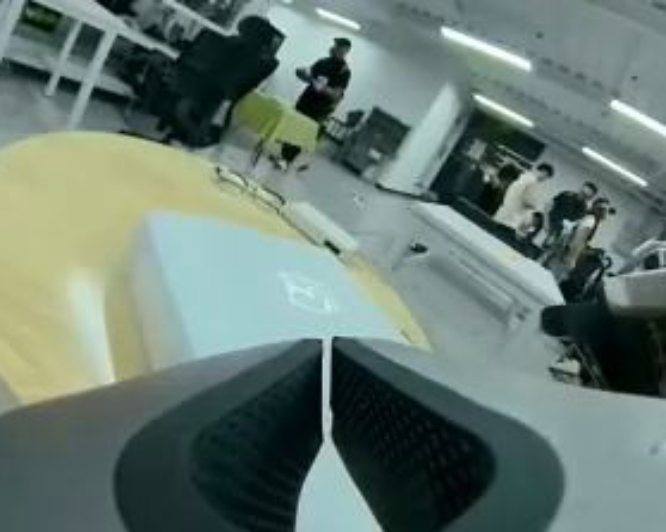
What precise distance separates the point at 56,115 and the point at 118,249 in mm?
2459

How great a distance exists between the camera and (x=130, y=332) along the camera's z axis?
10.03 inches

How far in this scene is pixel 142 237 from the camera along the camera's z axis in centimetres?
28.2

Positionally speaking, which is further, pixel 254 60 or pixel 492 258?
pixel 254 60

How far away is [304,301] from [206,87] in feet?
6.301

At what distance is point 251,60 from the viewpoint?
5.822ft

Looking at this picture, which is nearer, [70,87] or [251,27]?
[251,27]

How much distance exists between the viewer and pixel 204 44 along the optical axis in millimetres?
1881

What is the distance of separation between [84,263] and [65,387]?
0.121 m

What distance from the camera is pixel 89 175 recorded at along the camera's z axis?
0.372 metres

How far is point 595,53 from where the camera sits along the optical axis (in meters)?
2.709

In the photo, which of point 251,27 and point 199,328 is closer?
point 199,328

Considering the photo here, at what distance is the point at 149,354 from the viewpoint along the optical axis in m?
0.243

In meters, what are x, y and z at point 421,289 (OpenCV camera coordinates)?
(0.306, 0.090, 1.274)

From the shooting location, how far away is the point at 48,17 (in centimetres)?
212.2

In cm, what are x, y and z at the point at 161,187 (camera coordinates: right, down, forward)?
(-23.9, -9.9, 46.4)

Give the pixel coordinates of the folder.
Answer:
(239, 277)

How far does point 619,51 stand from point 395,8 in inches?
117.59
